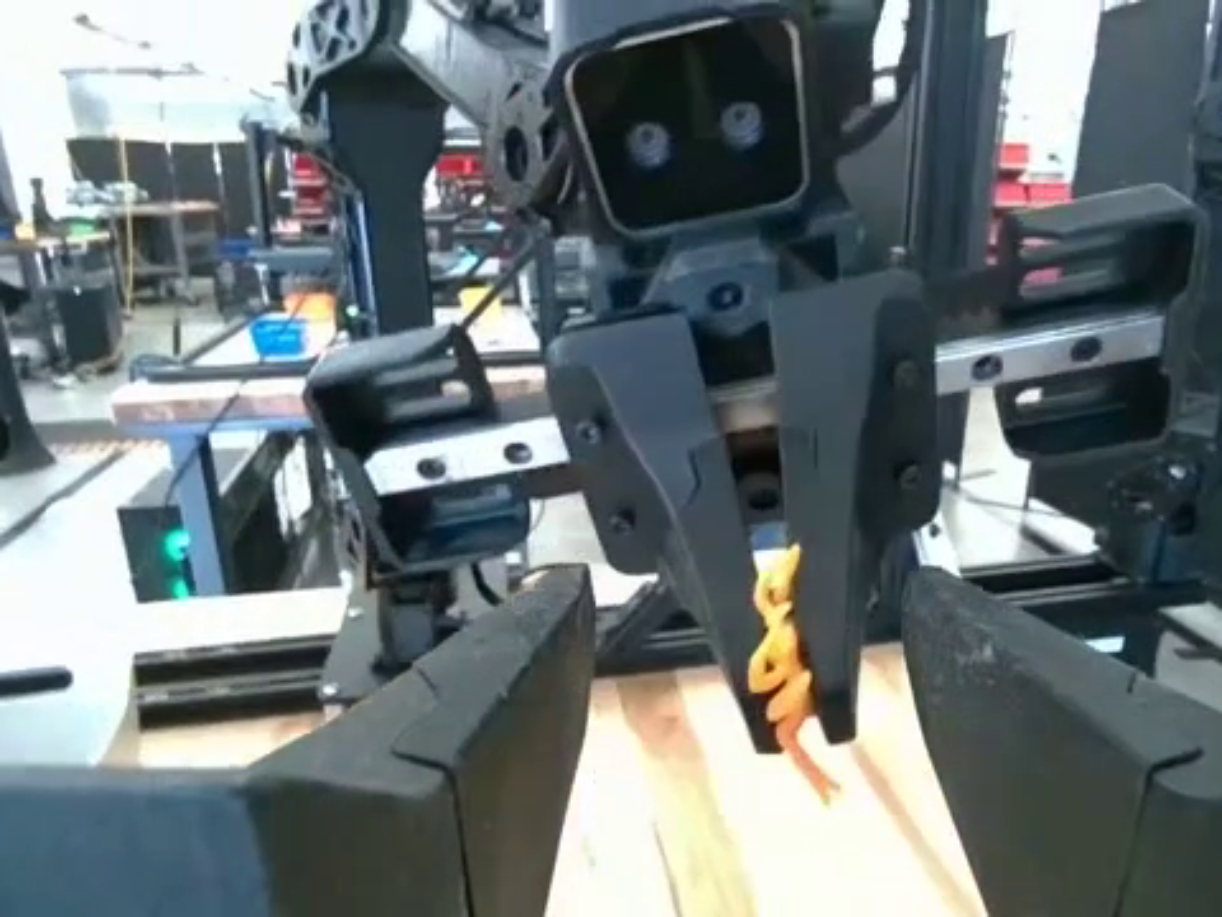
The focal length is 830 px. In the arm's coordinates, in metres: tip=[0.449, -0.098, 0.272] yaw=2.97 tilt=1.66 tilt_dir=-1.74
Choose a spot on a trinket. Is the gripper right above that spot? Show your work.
Trinket: pixel (785, 668)
Spot straight below the gripper: (757, 700)
Gap right in the image ≈ 0.004 m
Gap up in the image ≈ 0.004 m
Image right, in the arm's axes = (cos(yaw), sin(yaw)) = (cos(2.97), sin(2.97)) = (-0.985, 0.171)
Image up, in the arm's axes = (-sin(yaw), cos(yaw)) = (-0.171, -0.985)
Move = gap right × image right + gap up × image up = 0.004 × (-0.985, 0.171) + 0.004 × (-0.171, -0.985) = (-0.005, -0.003) m
Goal = tip + move = (0.449, -0.098) + (-0.005, -0.003) = (0.444, -0.101) m
Distance to move = √((-0.005)² + (-0.003)²) = 0.006 m
Lined up (within 0.02 m)? 0.006 < 0.02, so yes
